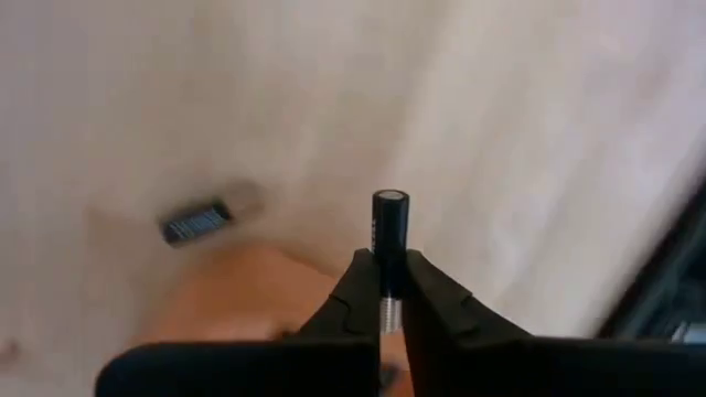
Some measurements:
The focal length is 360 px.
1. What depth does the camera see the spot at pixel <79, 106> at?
14.5 cm
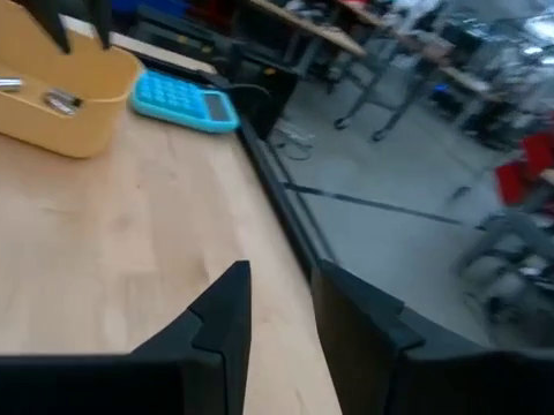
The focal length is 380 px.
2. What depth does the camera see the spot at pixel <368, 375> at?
6.9 cm
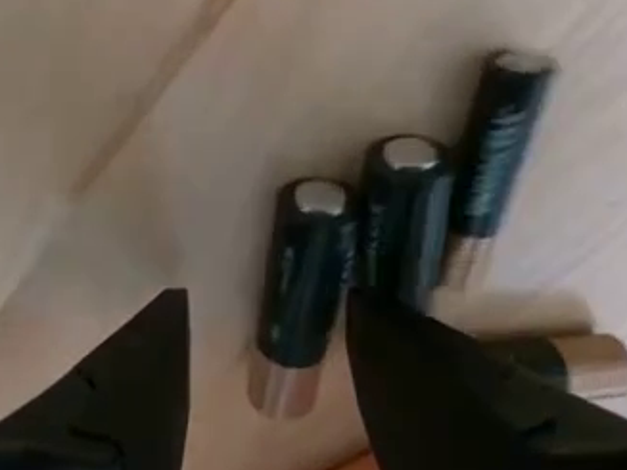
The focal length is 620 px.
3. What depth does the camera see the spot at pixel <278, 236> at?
10.5 cm
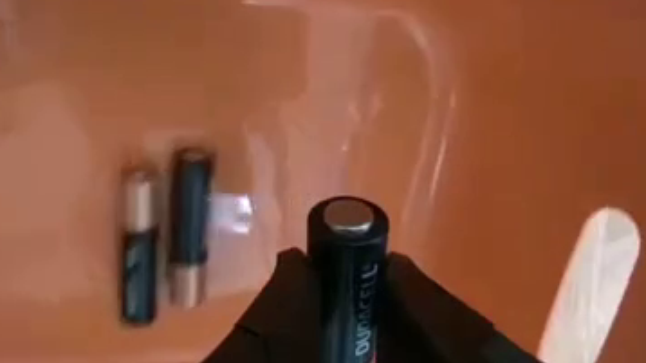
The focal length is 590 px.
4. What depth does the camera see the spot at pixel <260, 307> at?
8.0 cm
